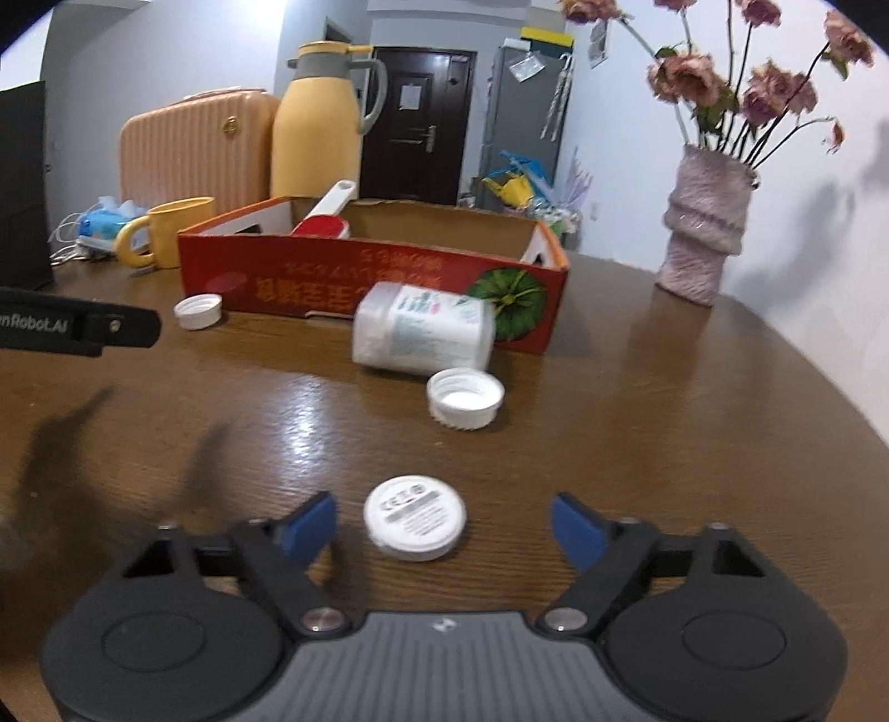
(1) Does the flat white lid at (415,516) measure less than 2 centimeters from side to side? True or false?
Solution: False.
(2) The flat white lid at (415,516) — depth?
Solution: 0.162 meters.
